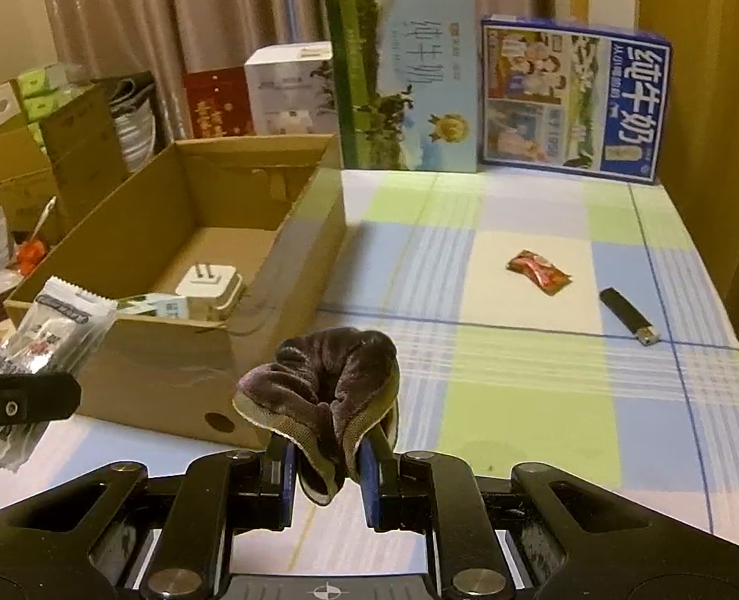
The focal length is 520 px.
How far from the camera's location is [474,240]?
0.615 metres

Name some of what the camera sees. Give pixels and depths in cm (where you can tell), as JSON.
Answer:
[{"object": "black USB stick", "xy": [629, 315], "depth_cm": 48.0}, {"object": "purple velvet scrunchie", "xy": [327, 390], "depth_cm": 13.8}, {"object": "adapter", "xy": [209, 285]}, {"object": "box", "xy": [188, 354], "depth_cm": 33.2}, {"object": "red snack wrapper", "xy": [539, 270], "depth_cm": 54.0}]

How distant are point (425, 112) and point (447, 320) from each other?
352 mm

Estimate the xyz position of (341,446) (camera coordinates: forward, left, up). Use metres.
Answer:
(0.123, 0.006, -0.036)

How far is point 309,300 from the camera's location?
0.496 meters

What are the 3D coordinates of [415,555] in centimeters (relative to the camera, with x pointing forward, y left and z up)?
(31.6, -3.3, -17.0)

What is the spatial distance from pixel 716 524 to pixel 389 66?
658mm

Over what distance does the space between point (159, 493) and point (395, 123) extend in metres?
0.712

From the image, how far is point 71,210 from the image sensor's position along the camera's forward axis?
1223 mm

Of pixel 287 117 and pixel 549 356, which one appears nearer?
pixel 549 356

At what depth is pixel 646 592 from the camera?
5.0 centimetres

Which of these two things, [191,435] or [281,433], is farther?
[191,435]

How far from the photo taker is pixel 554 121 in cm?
70.3

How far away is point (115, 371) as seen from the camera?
36.2 centimetres

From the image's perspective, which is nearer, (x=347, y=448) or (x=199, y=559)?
(x=199, y=559)

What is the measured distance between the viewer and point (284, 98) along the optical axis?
2.382ft

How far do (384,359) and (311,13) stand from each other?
160.9cm

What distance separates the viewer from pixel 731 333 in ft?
1.492
